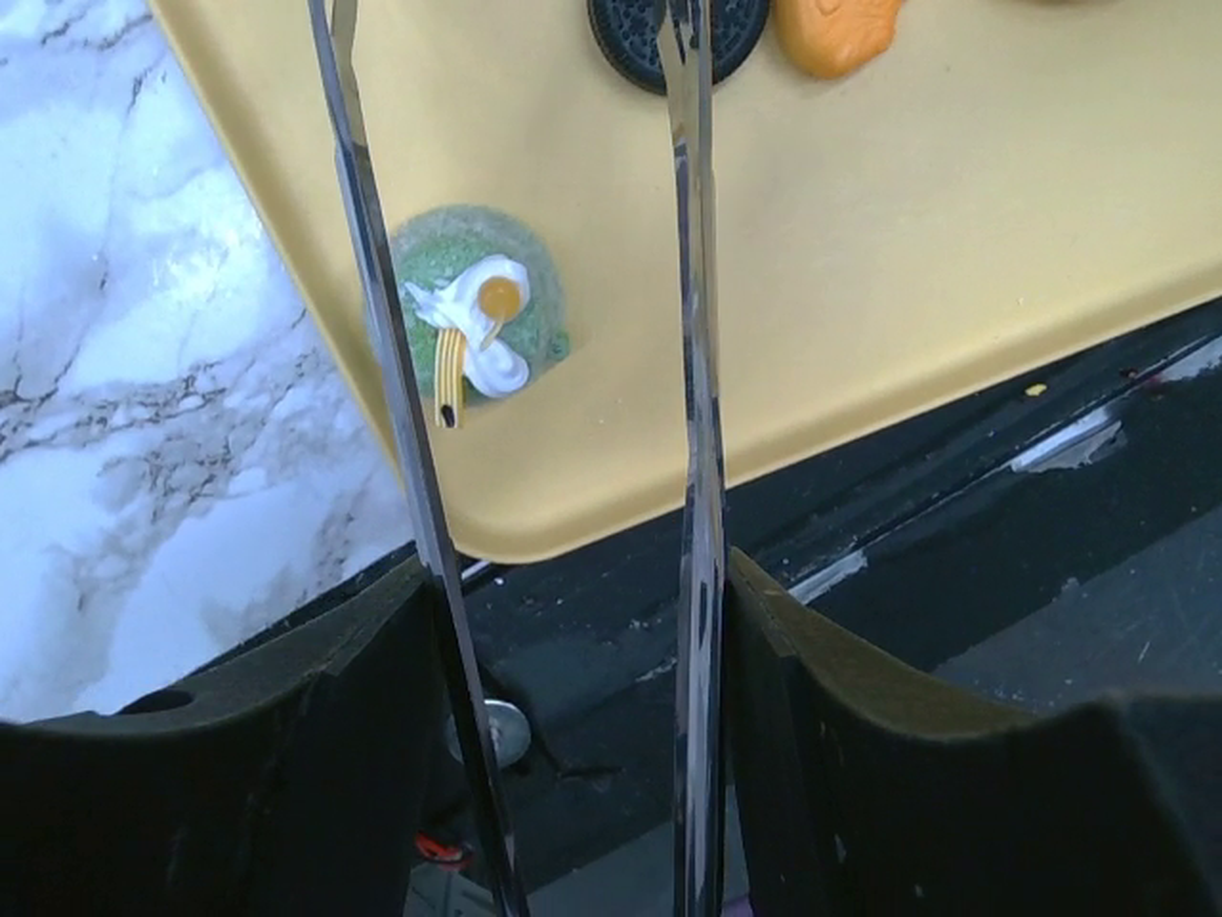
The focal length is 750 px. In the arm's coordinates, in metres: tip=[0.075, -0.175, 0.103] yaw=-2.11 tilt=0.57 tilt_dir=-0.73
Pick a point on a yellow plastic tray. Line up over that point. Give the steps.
Yellow plastic tray: at (948, 218)
Going straight down, the gripper lands at: (562, 436)
Error right in the image ≈ 0.118 m
Error up in the image ≈ 0.065 m
Image right, in the arm's axes = (cos(yaw), sin(yaw)) = (cos(-2.11), sin(-2.11)) = (-0.513, -0.858)
Image up, in the arm's axes = (-sin(yaw), cos(yaw)) = (0.858, -0.513)
Move = error right × image right + error up × image up = 0.118 × (-0.513, -0.858) + 0.065 × (0.858, -0.513) = (-0.005, -0.135) m
New position = tip + move = (0.075, -0.175) + (-0.005, -0.135) = (0.070, -0.310) m
Length of the move = √((-0.005)² + (-0.135)²) = 0.135 m
Lined up already (within 0.02 m)? 0.135 ≥ 0.02, so no
